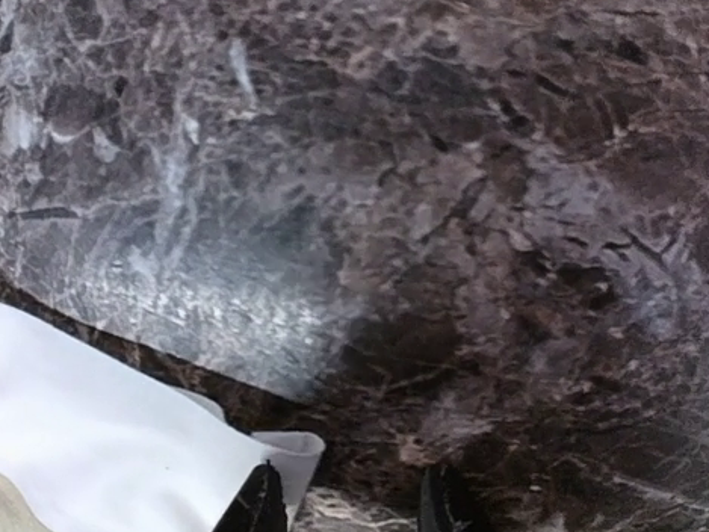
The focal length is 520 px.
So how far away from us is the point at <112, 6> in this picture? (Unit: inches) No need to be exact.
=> 3 inches
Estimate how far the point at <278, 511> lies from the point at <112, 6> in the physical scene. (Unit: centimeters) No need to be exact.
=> 9 centimeters
